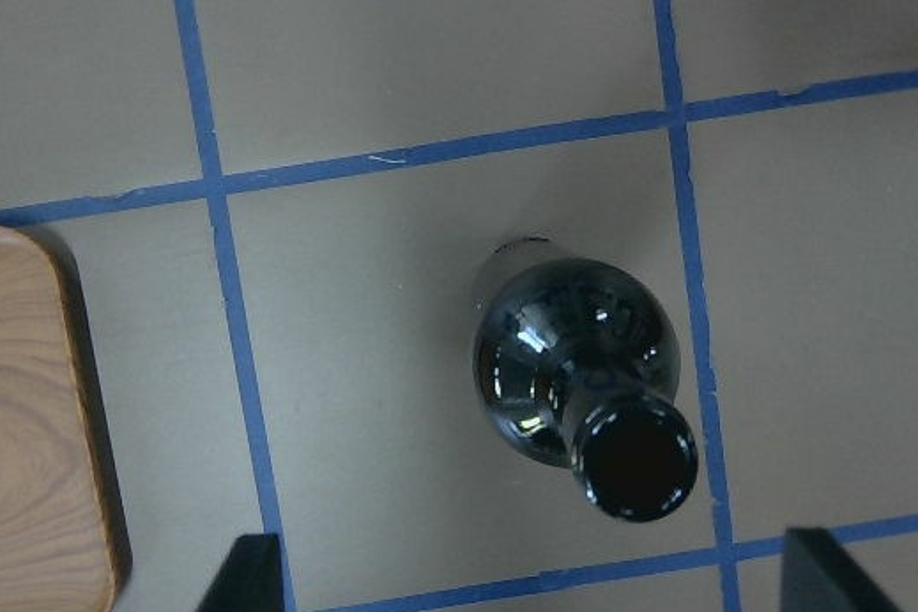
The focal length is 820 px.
Would the gripper still be short of the wooden tray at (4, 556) after advancing 0.19 m in the direction it points? (Y/N)
Y
Left/right offset of the wooden tray with respect to the end effector?
left by 0.262 m
